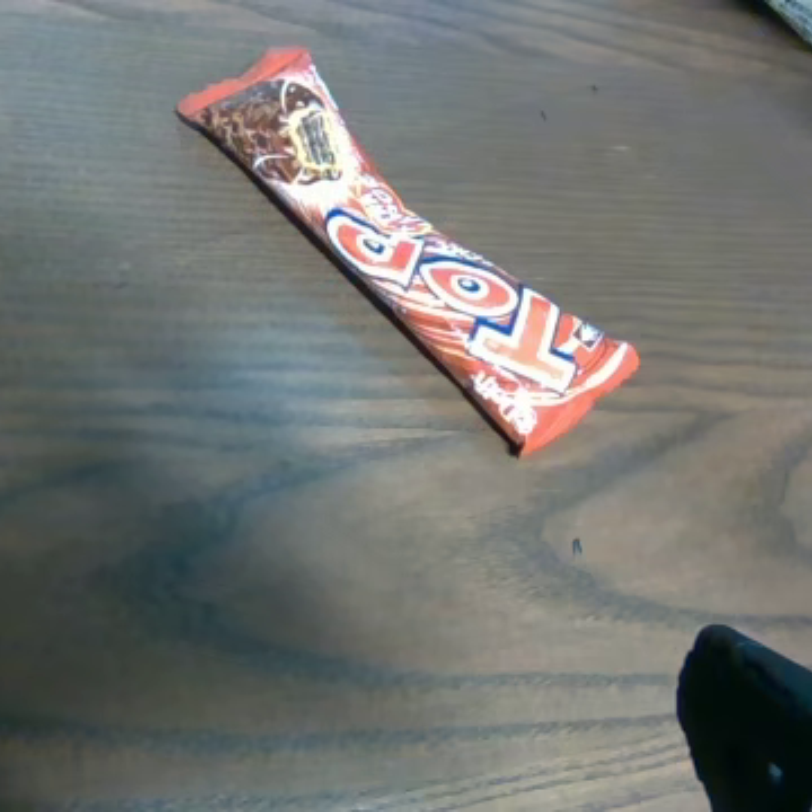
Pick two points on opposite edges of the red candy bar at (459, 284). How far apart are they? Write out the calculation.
True size ≈ 16.5 cm
Endpoints: (246, 72), (587, 411)
Apparent size = √((587 - 246)² + (411 - 72)²) = 481 px
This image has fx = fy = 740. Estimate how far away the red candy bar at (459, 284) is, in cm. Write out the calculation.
Distance = focal length · true size / apparent size = 740 · 16.5 / 481 = 25.4 cm
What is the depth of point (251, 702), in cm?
18.7
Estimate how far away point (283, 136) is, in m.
0.242
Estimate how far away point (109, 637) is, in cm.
18.5
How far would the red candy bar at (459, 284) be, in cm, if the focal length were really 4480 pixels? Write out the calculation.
Distance = focal length · true size / apparent size = 4480 · 16.5 / 481 = 153.7 cm
